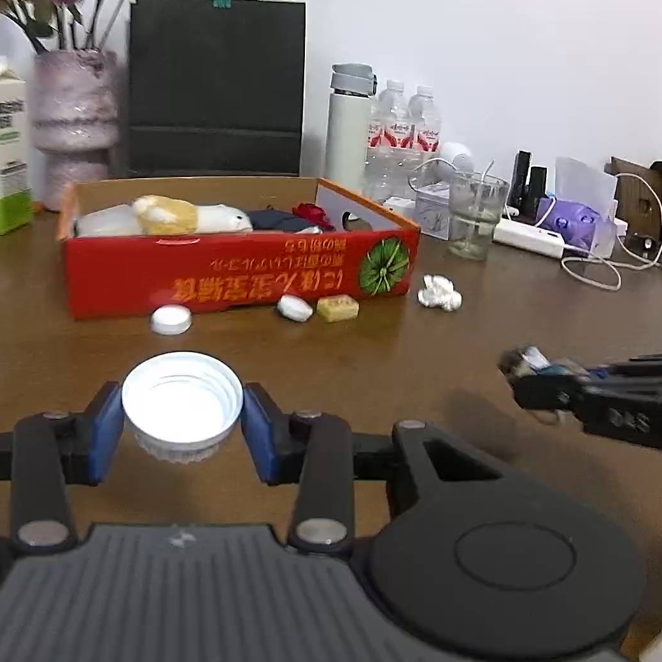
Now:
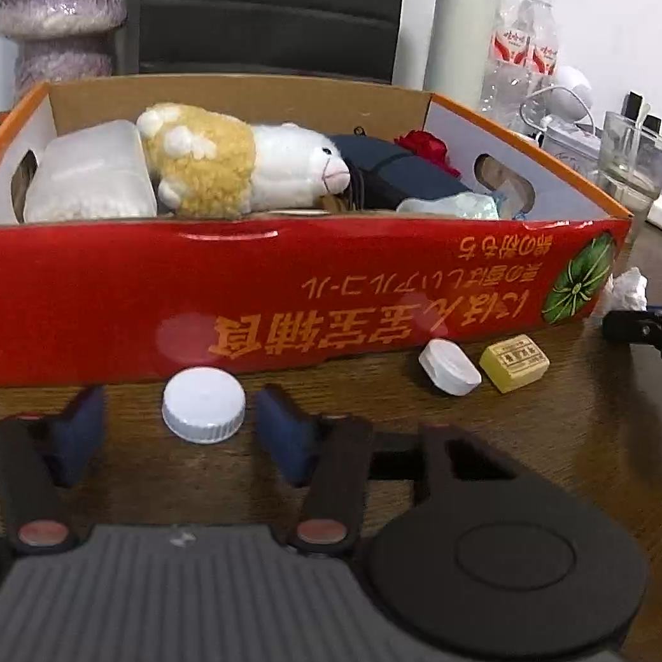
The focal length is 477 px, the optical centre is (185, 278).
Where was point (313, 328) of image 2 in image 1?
[219, 287]
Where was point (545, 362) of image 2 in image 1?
[355, 306]
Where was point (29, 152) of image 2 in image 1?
[75, 221]
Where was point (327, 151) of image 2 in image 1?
[239, 217]
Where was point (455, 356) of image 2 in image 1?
[299, 303]
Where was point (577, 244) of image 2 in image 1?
[368, 243]
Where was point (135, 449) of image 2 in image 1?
[142, 335]
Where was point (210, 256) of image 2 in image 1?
[171, 250]
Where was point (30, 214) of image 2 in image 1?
hidden
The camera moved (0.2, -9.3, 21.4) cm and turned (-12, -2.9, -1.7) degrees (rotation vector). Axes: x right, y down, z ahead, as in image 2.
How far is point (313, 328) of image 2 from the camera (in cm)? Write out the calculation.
Match in image 1: (219, 287)
Lens distortion: small
Without the rotation = (219, 287) rotated by (12, 2.9, 1.7) degrees = (246, 187)
Parallax in y = 187 - 328 = -141 px
Pixels from centre = 187 - 278 = -91 px
Depth = (focal length * move down - pixels from centre * move ahead) / parallax = (477 * (-9.3) - (-91) * 21.4) / (-141) = (-4436.1 - (-1947.4)) / (-141) = -2488.7 / (-141) = 17.7 cm
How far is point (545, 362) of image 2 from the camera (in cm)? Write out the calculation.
Match in image 1: (355, 306)
Lens distortion: too large to triangulate
Depth ≈ 17.1 cm
